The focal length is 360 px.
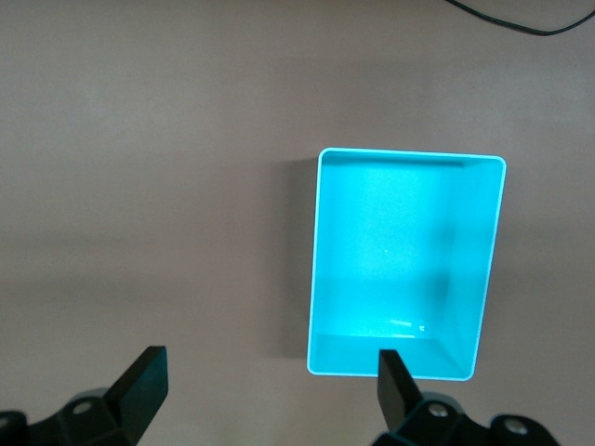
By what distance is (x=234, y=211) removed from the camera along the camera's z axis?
0.572 m

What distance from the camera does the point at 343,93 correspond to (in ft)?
1.750

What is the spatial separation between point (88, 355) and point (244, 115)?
497mm

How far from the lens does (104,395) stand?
0.373 feet

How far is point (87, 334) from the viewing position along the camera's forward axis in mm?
619

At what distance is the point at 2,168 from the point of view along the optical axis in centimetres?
56.0

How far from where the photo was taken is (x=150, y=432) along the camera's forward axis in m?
0.659

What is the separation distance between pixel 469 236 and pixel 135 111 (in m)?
0.538

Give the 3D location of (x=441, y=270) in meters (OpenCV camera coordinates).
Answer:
(0.232, 0.076, 0.589)

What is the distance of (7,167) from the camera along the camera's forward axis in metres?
0.560

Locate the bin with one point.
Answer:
(316, 269)

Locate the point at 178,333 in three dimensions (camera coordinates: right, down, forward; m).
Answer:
(-0.208, 0.187, 0.617)

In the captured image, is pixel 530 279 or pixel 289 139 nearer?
pixel 289 139

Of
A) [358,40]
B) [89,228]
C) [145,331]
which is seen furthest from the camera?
[145,331]

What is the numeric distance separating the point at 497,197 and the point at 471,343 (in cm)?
21.3

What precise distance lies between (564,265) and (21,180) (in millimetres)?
887

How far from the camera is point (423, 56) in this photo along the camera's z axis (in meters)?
0.522

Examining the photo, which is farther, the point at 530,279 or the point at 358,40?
the point at 530,279
